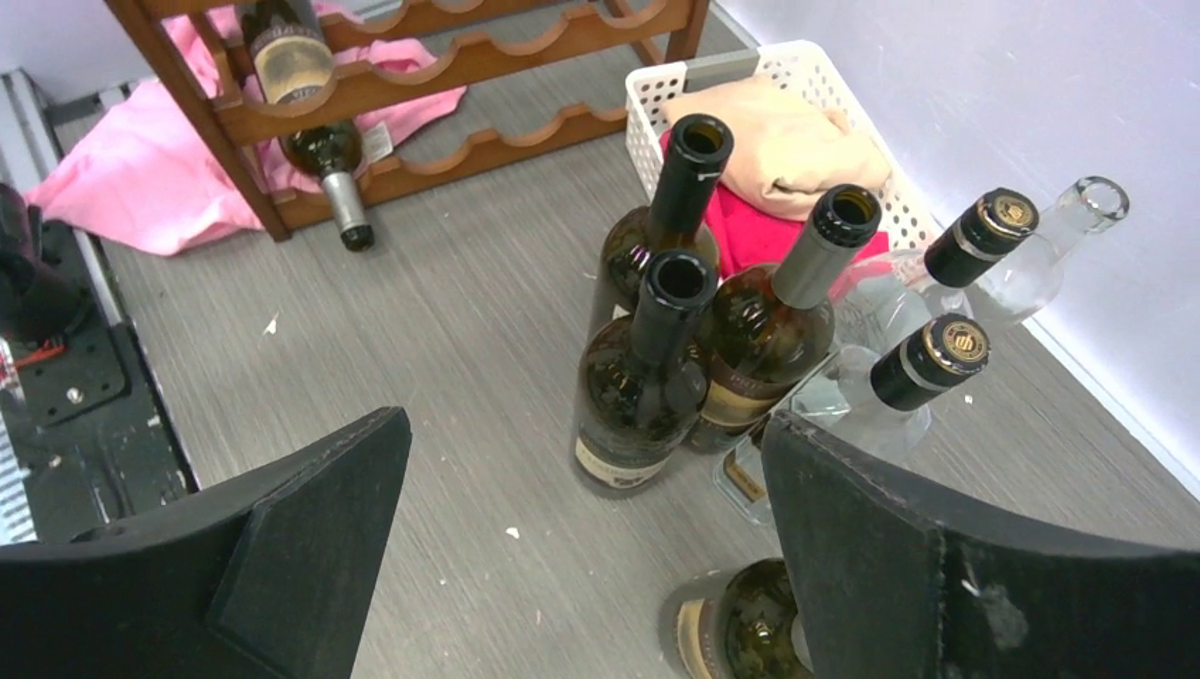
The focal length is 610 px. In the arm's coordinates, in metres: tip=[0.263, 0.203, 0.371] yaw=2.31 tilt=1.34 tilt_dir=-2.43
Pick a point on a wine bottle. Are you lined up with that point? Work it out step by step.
Wine bottle: pixel (769, 318)
Spot straight below the gripper: (543, 578)
Error right in the picture ≈ 0.116 m
Error up in the picture ≈ 0.114 m
Picture right, in the arm's axes = (cos(yaw), sin(yaw)) = (cos(2.31), sin(2.31)) = (-0.674, 0.739)
Picture up, in the arm's axes = (-sin(yaw), cos(yaw)) = (-0.739, -0.674)
Move = error right · picture right + error up · picture up = 0.116 · (-0.674, 0.739) + 0.114 · (-0.739, -0.674) = (-0.162, 0.009) m
New position = tip + move = (0.263, 0.203) + (-0.162, 0.009) = (0.101, 0.212) m
Distance to move = √((-0.162)² + 0.009²) = 0.162 m
Lined up (within 0.02 m)? 0.162 ≥ 0.02, so no
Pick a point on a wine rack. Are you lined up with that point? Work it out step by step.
Wine rack: pixel (235, 120)
Spot straight below the gripper: (543, 578)
Error right in the picture ≈ -0.241 m
Error up in the picture ≈ 0.302 m
Picture right, in the arm's axes = (cos(yaw), sin(yaw)) = (cos(2.31), sin(2.31)) = (-0.674, 0.739)
Picture up, in the arm's axes = (-sin(yaw), cos(yaw)) = (-0.739, -0.674)
Move = error right · picture right + error up · picture up = -0.241 · (-0.674, 0.739) + 0.302 · (-0.739, -0.674) = (-0.061, -0.382) m
New position = tip + move = (0.263, 0.203) + (-0.061, -0.382) = (0.202, -0.179) m
Distance to move = √((-0.061)² + (-0.382)²) = 0.387 m
Lined up (within 0.02 m)? 0.387 ≥ 0.02, so no
